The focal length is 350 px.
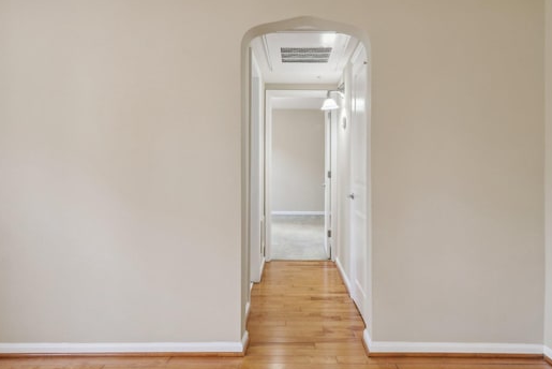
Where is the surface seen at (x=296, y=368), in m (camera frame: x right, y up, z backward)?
(0.13, -1.08, -2.07)

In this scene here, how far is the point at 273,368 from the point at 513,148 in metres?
1.97

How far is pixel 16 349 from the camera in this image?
230 cm

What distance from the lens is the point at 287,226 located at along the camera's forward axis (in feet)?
23.4

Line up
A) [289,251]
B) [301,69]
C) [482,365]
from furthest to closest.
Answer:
[289,251], [301,69], [482,365]

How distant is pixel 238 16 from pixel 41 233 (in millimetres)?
1819

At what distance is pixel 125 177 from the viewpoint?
2.24 m

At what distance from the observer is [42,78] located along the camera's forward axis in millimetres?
2239

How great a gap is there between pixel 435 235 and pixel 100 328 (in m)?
2.17

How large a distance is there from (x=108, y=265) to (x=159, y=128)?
912mm

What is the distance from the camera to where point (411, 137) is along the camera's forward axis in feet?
6.90

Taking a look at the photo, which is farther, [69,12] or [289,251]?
[289,251]

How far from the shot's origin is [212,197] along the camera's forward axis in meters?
2.21

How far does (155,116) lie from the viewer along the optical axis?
7.26 feet

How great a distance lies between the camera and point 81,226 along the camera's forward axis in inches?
89.4

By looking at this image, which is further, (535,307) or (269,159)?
(269,159)

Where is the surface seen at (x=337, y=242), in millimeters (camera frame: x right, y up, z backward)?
(770, -724, -4300)

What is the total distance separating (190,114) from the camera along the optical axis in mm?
2197

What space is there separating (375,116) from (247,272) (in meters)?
1.42

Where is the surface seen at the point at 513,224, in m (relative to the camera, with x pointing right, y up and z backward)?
(1.48, -0.25, -2.06)

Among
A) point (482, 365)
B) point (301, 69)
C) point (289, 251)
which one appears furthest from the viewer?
point (289, 251)

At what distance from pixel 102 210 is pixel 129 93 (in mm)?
746

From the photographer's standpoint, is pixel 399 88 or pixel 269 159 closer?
pixel 399 88
